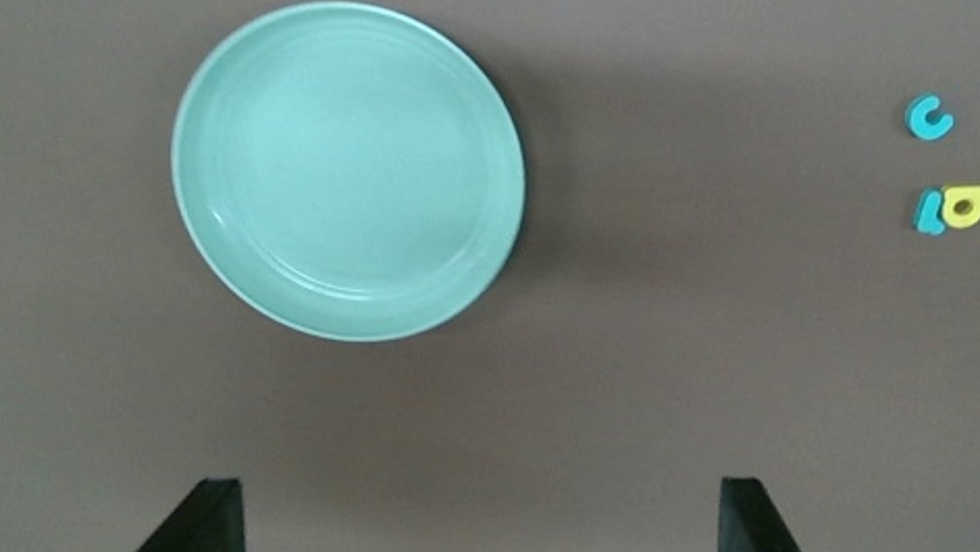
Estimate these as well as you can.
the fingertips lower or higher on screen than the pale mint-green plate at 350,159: lower
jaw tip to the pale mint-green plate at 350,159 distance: 33.1 cm
